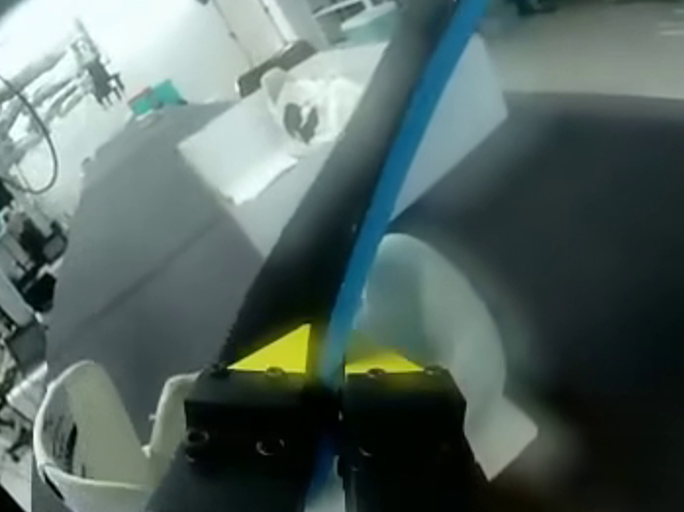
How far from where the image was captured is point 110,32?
3.267 m

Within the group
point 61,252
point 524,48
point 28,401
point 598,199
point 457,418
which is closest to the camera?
point 457,418

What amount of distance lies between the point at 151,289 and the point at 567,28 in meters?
3.021

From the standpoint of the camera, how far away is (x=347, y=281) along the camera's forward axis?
8.9 cm

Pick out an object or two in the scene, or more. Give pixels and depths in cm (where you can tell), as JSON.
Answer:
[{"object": "white shoe", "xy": [436, 328], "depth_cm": 14.9}, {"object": "insole", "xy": [443, 55]}]

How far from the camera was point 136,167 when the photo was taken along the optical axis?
4.131 feet

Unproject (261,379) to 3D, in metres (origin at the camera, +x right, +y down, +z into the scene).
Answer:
(-0.017, 0.027, 0.085)

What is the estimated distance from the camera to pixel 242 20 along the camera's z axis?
12.919ft

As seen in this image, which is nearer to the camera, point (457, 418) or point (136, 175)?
point (457, 418)

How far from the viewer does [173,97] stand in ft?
8.207

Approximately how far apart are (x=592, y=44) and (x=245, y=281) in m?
2.589

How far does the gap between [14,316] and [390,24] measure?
353.5 cm

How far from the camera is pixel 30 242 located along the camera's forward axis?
299.9 centimetres

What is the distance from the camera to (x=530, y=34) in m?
2.483

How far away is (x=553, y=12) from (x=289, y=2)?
2.980m

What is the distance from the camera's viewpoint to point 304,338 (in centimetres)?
10.0

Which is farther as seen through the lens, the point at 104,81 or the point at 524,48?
the point at 524,48

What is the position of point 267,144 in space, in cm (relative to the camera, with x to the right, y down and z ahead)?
(-11.8, -17.3, 62.5)
